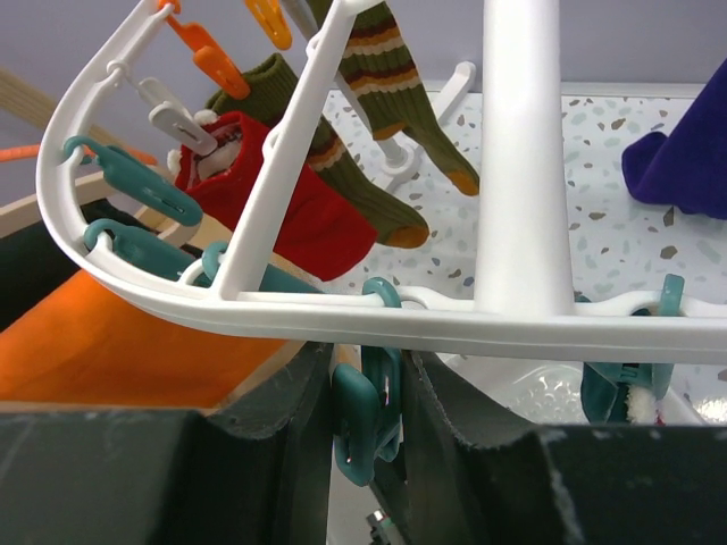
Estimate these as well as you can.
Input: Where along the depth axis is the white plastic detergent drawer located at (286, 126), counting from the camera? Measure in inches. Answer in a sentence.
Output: I can't find the white plastic detergent drawer in this picture.
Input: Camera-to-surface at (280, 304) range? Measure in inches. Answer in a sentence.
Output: The distance from the camera to the surface at (280, 304) is 4.2 inches.
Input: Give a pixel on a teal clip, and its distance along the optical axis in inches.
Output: (365, 437), 4.6 inches
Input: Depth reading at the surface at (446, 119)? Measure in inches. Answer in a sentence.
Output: The distance between the lens and the surface at (446, 119) is 27.7 inches.
